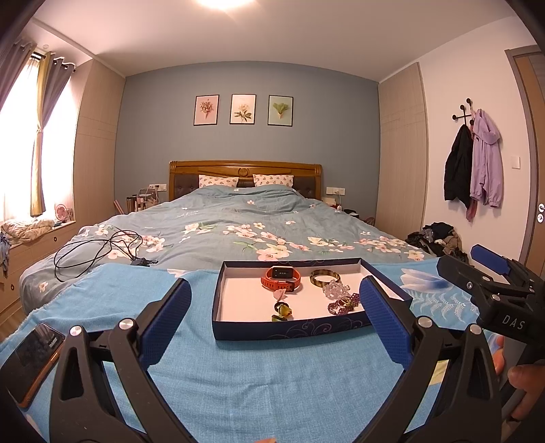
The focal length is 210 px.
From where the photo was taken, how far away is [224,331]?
0.724ft

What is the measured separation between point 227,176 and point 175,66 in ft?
5.797

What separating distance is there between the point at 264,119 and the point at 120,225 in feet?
6.419

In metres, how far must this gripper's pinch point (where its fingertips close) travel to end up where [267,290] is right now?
0.240

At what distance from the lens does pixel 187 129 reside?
2209 mm

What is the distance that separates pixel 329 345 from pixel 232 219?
0.848 metres

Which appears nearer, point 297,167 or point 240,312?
point 240,312

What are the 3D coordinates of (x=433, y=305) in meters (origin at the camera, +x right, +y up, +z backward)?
(0.286, -0.155, -0.276)

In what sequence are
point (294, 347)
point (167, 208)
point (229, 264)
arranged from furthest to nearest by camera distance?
1. point (167, 208)
2. point (229, 264)
3. point (294, 347)

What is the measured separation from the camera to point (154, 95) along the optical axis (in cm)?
205.0

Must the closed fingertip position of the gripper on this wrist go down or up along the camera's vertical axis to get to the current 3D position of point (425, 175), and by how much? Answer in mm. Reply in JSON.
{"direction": "up", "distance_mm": 476}

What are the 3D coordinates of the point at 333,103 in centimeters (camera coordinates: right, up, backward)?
(74.9, 147.1, -230.3)

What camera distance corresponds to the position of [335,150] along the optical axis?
7.962 ft

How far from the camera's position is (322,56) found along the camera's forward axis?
189.0cm

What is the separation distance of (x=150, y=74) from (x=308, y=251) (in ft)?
9.952

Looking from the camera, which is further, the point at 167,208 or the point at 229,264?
the point at 167,208

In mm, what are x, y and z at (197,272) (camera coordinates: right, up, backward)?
(-153, -104, -387)

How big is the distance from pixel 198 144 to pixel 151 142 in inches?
25.89

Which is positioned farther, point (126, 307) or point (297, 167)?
point (297, 167)

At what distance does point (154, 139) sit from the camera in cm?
218.3

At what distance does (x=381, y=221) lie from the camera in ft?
8.248

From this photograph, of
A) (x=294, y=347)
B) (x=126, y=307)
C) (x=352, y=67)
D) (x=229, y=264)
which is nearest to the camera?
(x=294, y=347)

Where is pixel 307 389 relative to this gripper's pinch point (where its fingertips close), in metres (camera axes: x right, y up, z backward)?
(0.032, -0.134, -0.026)

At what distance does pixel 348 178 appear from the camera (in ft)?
8.262

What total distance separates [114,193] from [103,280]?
2743mm

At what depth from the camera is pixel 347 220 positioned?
4.474 feet

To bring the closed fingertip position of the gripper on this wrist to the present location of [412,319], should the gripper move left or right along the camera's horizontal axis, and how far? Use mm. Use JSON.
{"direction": "right", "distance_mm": 55}
